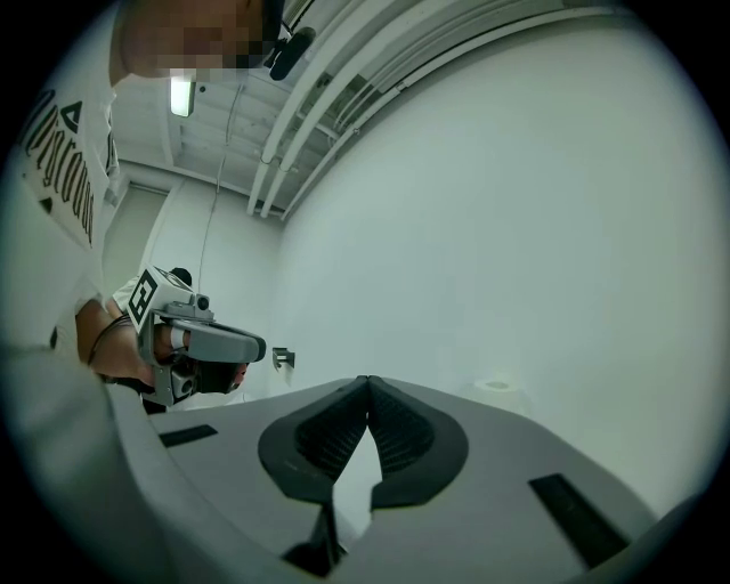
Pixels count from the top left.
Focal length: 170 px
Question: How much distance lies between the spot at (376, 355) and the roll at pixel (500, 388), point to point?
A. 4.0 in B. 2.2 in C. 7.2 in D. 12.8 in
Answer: D

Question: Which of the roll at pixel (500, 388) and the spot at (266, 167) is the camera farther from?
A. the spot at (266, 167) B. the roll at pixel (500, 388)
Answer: A

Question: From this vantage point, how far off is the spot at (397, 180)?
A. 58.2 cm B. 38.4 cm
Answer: A

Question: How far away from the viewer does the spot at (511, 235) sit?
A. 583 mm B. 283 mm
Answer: B

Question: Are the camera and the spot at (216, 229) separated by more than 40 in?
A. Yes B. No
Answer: A

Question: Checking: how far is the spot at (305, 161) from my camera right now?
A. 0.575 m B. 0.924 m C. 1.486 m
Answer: C

